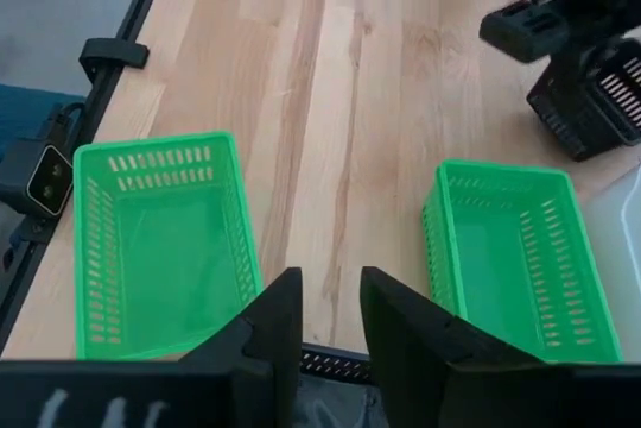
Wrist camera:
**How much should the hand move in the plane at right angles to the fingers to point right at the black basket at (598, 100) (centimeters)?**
26.0 right, 3.2 up

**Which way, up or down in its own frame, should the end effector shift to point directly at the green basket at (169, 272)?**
down

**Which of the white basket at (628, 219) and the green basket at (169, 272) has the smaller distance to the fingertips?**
green basket

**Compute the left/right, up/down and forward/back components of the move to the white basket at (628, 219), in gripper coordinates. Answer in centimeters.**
24.9 right, 5.1 down, 18.1 forward

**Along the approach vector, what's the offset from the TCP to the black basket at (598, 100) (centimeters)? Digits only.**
25.9

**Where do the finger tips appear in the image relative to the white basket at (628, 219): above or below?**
below

